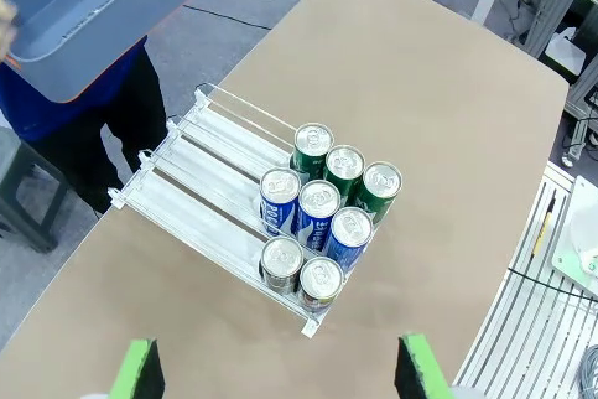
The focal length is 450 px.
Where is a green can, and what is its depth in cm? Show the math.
Pixel: (343, 171)
Opposite edges: (326, 166), (358, 182)
Apparent span = √((358 - 326)² + (182 - 166)²) = 36 px
Physical span ≈ 4.6 cm
Distance = focal length · physical span / apparent span = 450 · 4.6 / 36 = 57.5 cm
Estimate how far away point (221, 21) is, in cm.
209.5
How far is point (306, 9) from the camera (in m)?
0.870
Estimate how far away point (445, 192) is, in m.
0.710
